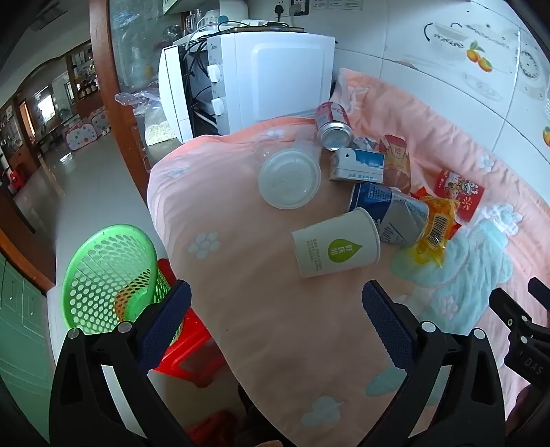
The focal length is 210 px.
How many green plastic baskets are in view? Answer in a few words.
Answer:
One basket.
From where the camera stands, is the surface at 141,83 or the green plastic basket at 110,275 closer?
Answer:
the green plastic basket at 110,275
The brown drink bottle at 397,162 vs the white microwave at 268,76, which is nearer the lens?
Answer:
the brown drink bottle
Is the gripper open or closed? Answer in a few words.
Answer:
It is open.
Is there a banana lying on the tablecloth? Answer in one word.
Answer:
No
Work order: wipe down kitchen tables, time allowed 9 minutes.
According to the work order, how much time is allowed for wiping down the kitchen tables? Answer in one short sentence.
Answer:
The time allowed is 9 minutes.
